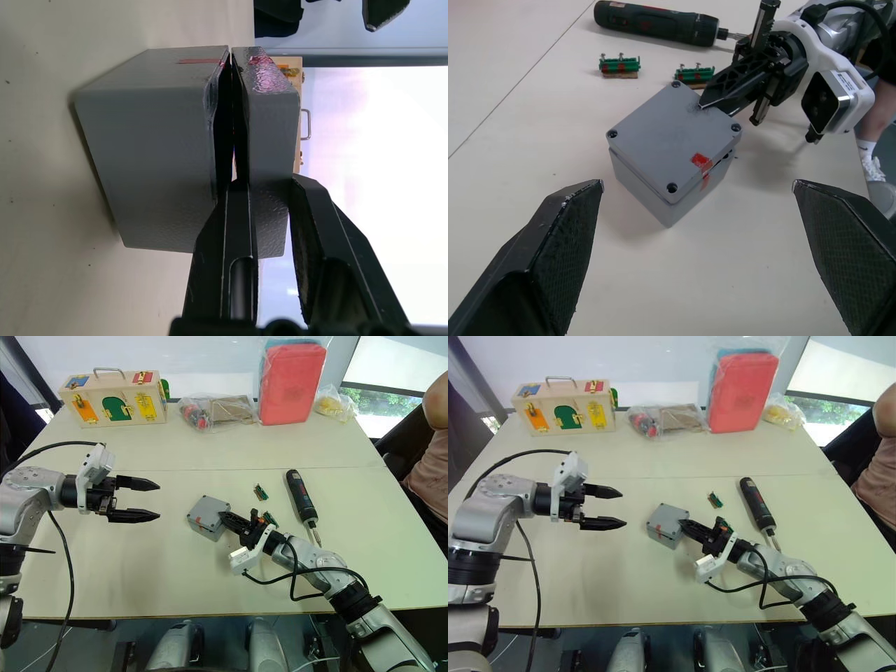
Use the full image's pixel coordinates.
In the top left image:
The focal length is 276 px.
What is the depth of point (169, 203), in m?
0.098
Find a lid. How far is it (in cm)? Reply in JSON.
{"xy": [262, 112], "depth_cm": 7.9}
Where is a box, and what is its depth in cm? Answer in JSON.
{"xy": [154, 140], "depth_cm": 8.5}
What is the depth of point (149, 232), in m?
0.106
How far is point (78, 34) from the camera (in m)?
0.088
